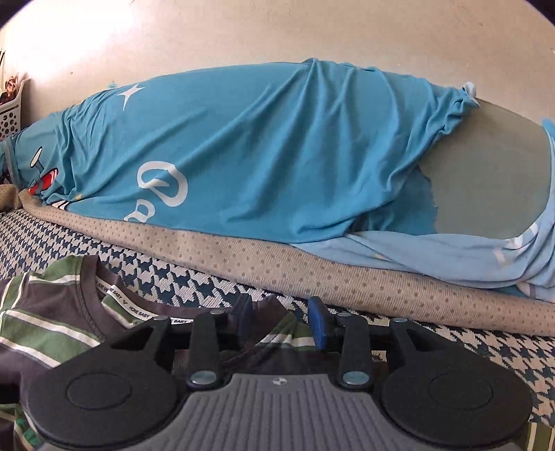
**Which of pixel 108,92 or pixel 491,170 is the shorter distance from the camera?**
pixel 491,170

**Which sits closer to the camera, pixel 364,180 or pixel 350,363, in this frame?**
pixel 350,363

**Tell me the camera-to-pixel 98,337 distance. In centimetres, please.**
14.1 centimeters

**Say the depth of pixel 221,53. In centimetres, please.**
25.1 centimeters

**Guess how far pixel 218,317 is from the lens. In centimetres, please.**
9.2 centimeters

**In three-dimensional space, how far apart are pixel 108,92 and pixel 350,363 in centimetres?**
40.1 centimeters

